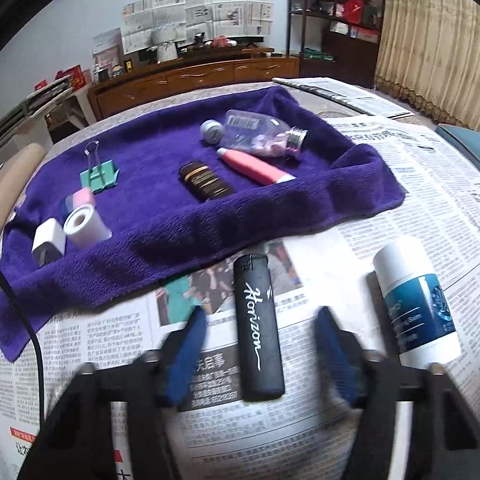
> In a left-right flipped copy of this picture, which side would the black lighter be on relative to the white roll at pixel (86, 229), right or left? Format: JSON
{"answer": "left"}
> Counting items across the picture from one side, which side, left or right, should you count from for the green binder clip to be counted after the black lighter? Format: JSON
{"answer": "right"}
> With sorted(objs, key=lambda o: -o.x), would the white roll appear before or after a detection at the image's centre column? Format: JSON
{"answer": "after"}
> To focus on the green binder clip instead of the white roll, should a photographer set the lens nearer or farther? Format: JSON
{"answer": "farther"}
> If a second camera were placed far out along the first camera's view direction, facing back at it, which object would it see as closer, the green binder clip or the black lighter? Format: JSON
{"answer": "the green binder clip"}
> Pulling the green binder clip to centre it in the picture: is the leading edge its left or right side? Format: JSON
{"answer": "right"}
